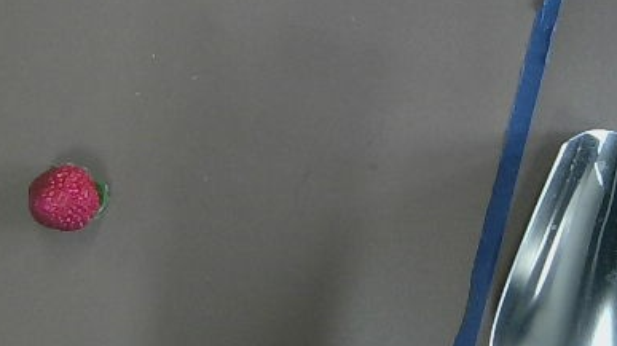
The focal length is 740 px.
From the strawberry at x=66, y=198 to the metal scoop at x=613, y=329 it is 10.0 inches.
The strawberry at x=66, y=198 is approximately 1.4 inches in width.
